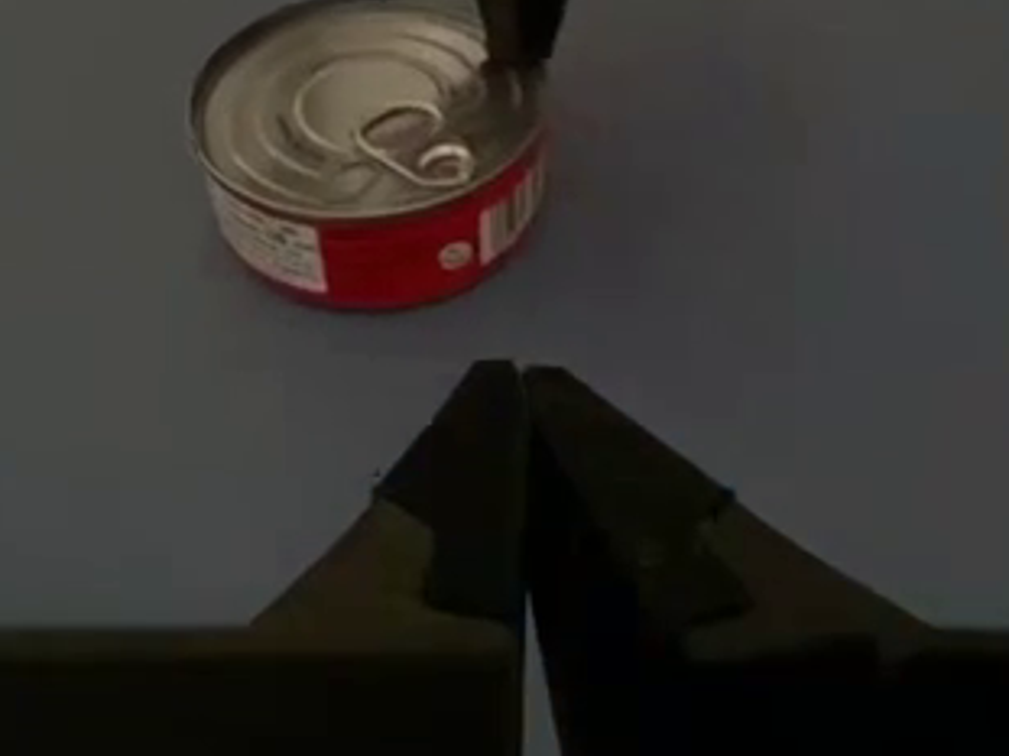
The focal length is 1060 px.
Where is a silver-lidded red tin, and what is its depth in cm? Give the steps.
Location: (371, 147)
Edge pixels: (198, 159), (545, 140)
Apparent span = √((545 − 198)² + (159 − 140)²) = 348 px
True span ≈ 7.7 cm
Distance = focal length × true span ÷ apparent span = 1060 × 7.7 ÷ 348 = 23.5 cm
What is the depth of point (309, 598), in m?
0.061
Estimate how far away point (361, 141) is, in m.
0.237
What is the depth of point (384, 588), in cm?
6.2
